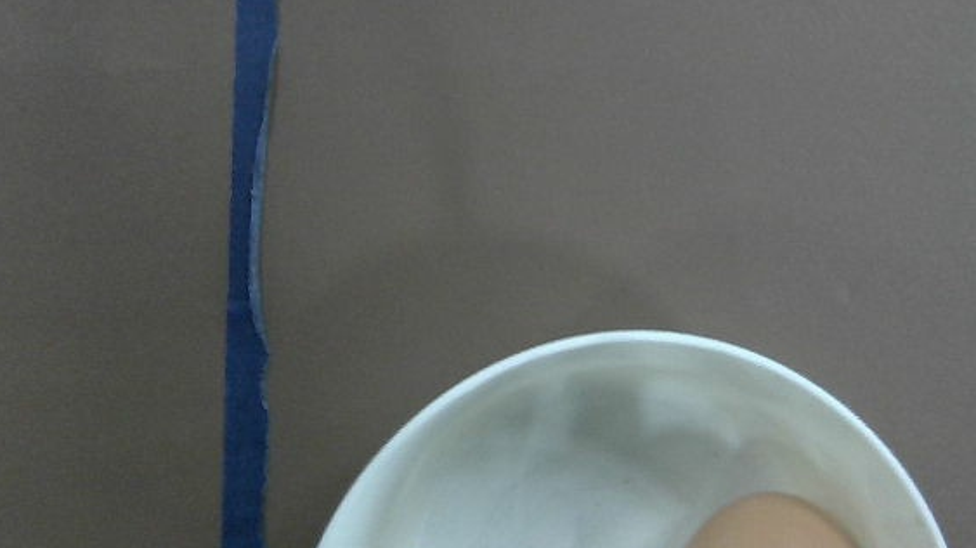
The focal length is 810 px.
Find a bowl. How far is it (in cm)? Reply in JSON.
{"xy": [552, 488], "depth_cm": 18.3}
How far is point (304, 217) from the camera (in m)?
0.188
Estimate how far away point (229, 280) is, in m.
0.185
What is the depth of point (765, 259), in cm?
19.5
